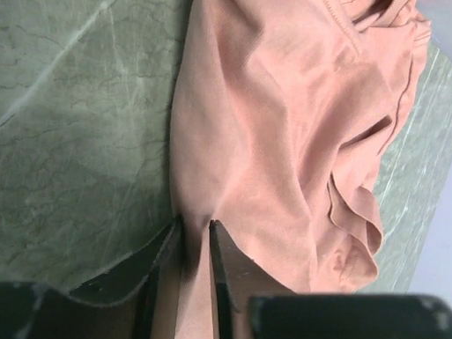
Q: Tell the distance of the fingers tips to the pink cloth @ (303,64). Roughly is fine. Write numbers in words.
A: eighty-eight millimetres
